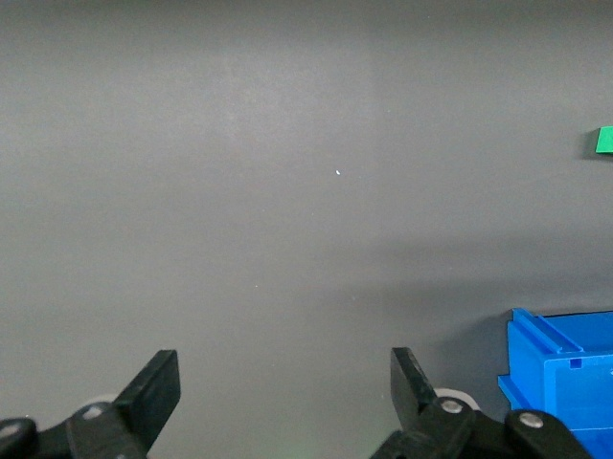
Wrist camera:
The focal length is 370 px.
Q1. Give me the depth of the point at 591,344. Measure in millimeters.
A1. 479 millimeters

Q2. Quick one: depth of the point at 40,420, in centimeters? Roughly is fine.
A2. 70 centimeters

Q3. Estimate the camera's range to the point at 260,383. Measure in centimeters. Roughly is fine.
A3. 65 centimeters

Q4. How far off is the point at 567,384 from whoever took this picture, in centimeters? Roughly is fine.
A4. 60 centimeters

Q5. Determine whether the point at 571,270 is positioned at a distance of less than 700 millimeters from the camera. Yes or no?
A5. Yes

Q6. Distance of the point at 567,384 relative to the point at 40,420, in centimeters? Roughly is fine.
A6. 94 centimeters

